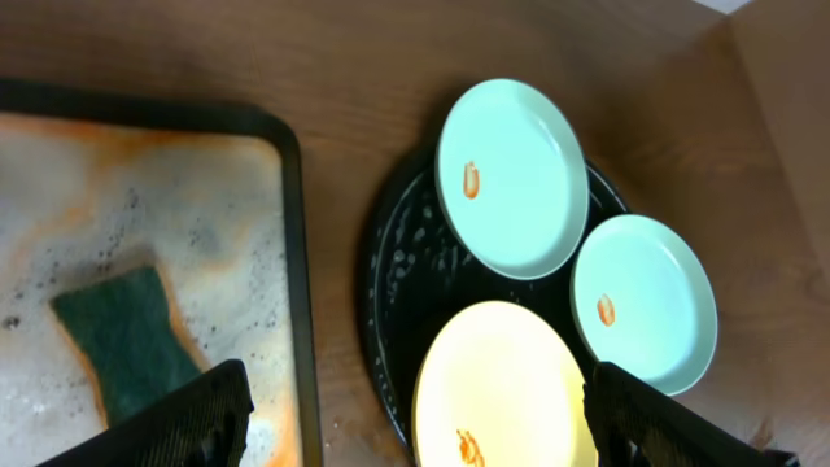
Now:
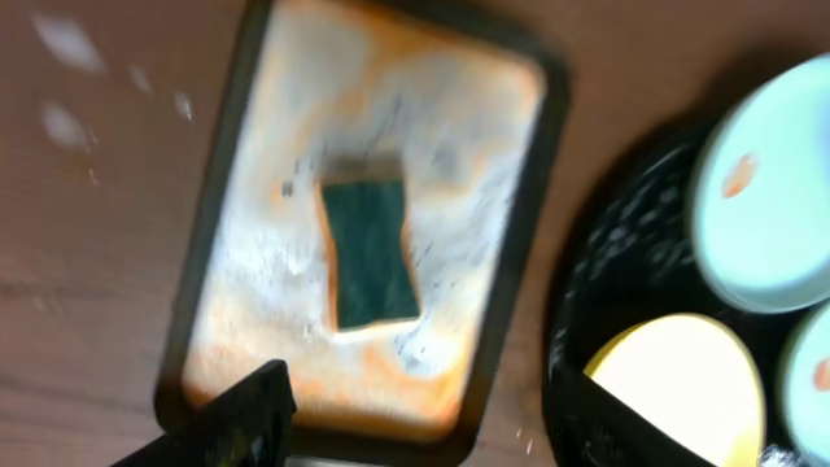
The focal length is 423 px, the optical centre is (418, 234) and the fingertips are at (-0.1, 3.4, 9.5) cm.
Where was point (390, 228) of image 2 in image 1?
[153, 316]
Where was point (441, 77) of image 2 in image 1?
[174, 165]
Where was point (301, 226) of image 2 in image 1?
[41, 354]
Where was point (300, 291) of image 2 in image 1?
[58, 432]
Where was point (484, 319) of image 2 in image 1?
[296, 378]
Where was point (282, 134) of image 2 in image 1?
out of view
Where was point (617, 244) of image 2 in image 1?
[402, 265]
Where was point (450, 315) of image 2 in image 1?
[261, 388]
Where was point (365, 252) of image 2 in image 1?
[130, 353]
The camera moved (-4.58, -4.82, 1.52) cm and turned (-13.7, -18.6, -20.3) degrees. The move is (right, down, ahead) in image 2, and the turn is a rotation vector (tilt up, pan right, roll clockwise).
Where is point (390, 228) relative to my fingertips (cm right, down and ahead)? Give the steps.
Same point in image 1: (153, 316)
Lens distortion: small
With the camera's turn undone = (153, 316) rotated by (13.7, 18.6, 20.3) degrees = (321, 149)
Shift in y = 149 − 228 = -79 px
Pixels from centre = 149 − 234 = -85 px
Depth = (focal length × move down − pixels from centre × move ahead) ÷ shift = (423 × (-4.82) − (-85) × 1.52) ÷ (-79) = (-2038.86 − (-129.2)) ÷ (-79) = -1909.66 ÷ (-79) = 24.2 cm
Right of the camera = (x − centre x) × depth ÷ focal length = (390 − 418) × 24.2 ÷ 423 = -1.6 cm
Down from the camera = (y − centre y) × depth ÷ focal length = (228 − 234) × 24.2 ÷ 423 = -0.3 cm
Offset = (right, down, depth) − fingertips = (-1.6, -0.3, 24.2) − (-0.1, 3.4, 9.5) = (-1.5, -3.7, 14.7) cm
Would the fingertips close on that exact spot? no
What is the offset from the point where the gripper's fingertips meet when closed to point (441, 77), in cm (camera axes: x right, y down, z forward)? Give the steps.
Same point in image 1: (174, 165)
Lens distortion: small
With the camera's turn undone = (174, 165) rotated by (13.7, 18.6, 20.3) degrees = (372, 13)
Shift in x = 372 − 441 = -69 px
Pixels from centre = 372 − 418 = -46 px
Depth = (focal length × move right − pixels from centre × move ahead) ÷ shift = (423 × (-4.58) − (-46) × 1.52) ÷ (-69) = (-1937.34 − (-69.92)) ÷ (-69) = -1867.42 ÷ (-69) = 27.1 cm
Right of the camera = (x − centre x) × depth ÷ focal length = (441 − 418) × 27.1 ÷ 423 = 1.5 cm
Down from the camera = (y − centre y) × depth ÷ focal length = (77 − 234) × 27.1 ÷ 423 = -10.1 cm
Offset = (right, down, depth) − fingertips = (1.5, -10.1, 27.1) − (-0.1, 3.4, 9.5) = (1.6, -13.5, 17.6) cm
Would the fingertips close on that exact spot? no
